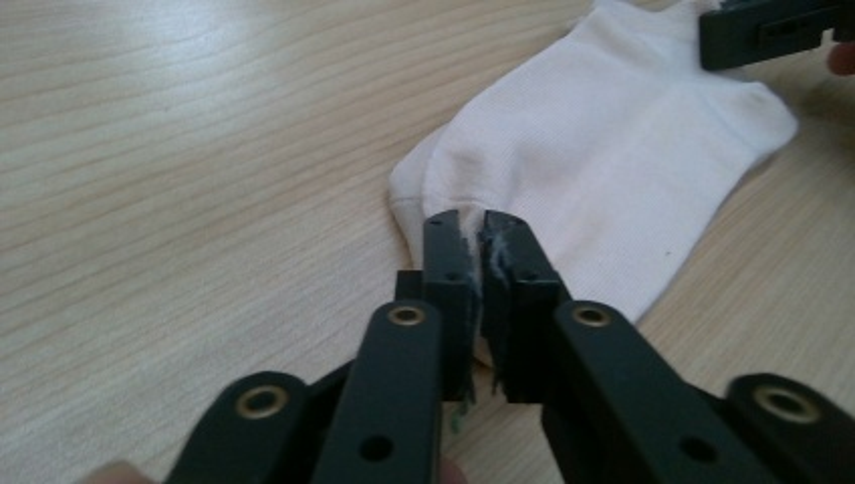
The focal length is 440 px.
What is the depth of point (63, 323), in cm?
9.2
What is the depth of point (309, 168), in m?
0.126
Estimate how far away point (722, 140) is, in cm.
16.2
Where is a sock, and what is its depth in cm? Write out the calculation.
Position in the image: (607, 146)
Opposite edges: (515, 71), (673, 272)
Size in the image = √((673 - 515)² + (272 - 71)²) = 256 px
Physical size ≈ 7.7 cm
Distance = focal length × physical size / size in the image = 440 × 7.7 / 256 = 13.2 cm
